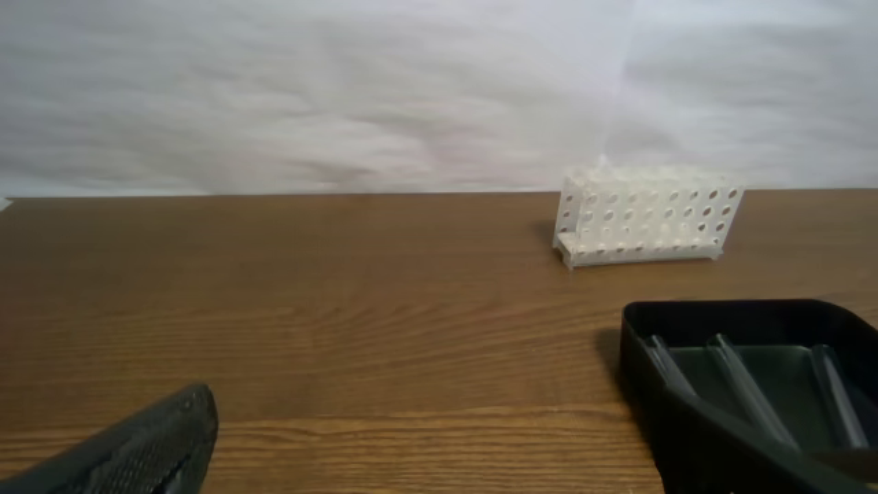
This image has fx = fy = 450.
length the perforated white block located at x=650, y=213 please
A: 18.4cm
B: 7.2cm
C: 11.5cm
A
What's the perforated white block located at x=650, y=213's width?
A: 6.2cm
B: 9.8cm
B
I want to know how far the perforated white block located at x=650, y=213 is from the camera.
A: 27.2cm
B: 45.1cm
B
